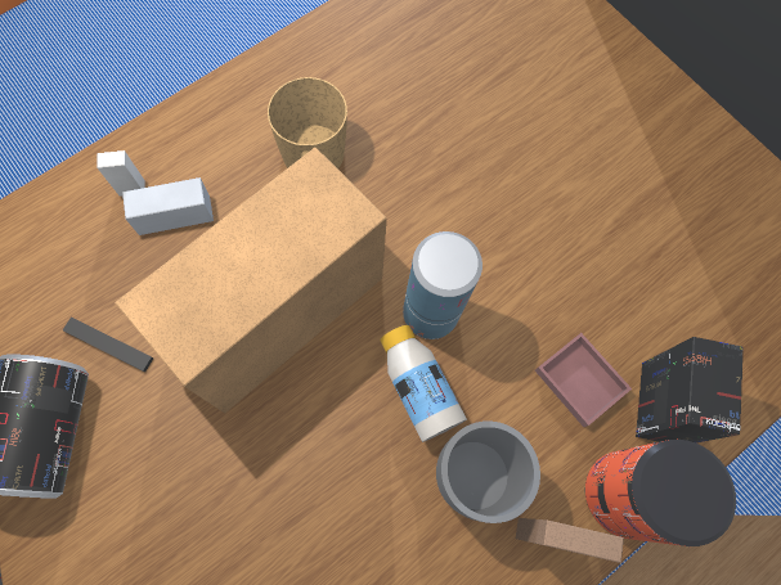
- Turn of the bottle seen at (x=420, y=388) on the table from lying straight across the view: 64°
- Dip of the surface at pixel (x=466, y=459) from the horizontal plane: 0°
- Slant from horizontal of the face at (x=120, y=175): 90°
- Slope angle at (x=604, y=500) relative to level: 90°
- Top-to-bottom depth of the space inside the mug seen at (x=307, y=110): 2.7 inches
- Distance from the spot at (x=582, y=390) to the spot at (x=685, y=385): 3.9 inches
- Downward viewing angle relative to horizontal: 71°
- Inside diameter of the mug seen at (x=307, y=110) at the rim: 2.8 inches
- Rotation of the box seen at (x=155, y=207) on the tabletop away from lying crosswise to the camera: 13°
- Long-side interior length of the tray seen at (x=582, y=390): 2.4 inches
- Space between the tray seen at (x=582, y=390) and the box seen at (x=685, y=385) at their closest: 0.5 inches
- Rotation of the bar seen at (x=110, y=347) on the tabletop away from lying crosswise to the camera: 25°
